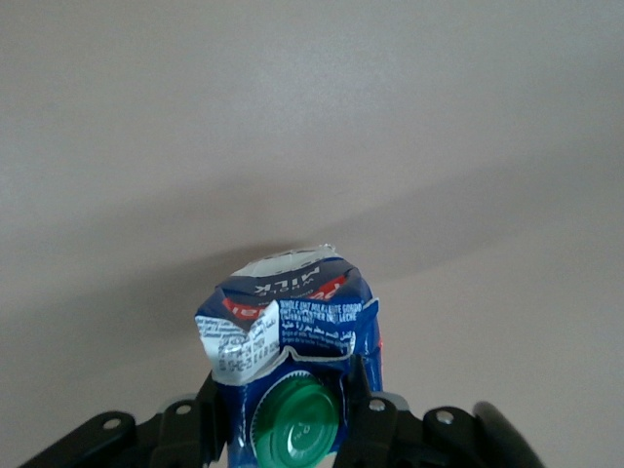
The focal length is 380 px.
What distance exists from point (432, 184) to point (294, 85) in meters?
0.172

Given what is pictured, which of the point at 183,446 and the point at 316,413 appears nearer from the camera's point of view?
the point at 183,446

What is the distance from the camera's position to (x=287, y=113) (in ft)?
1.178

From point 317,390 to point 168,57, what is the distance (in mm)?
324

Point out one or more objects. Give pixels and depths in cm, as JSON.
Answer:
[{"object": "dented carton", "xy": [288, 327], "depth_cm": 13.1}, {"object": "green cap", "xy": [297, 424], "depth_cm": 12.4}]

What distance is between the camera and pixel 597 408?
0.506 metres

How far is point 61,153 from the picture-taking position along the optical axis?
13.50 inches

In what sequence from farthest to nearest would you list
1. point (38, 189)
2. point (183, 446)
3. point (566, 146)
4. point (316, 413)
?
point (566, 146), point (38, 189), point (316, 413), point (183, 446)

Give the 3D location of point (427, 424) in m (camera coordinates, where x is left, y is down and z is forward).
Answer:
(-0.032, 0.054, 0.106)

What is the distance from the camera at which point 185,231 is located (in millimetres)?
375

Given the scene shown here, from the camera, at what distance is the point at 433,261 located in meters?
0.418

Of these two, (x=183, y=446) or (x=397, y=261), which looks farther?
(x=397, y=261)

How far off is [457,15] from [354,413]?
0.378m

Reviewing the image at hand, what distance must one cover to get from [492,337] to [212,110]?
1.335ft

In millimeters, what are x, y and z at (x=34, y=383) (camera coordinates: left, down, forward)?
(296, 157, 396)

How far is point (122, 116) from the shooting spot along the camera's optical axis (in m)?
0.342

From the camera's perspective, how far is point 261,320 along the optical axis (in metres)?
0.123

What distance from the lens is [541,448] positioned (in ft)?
1.685
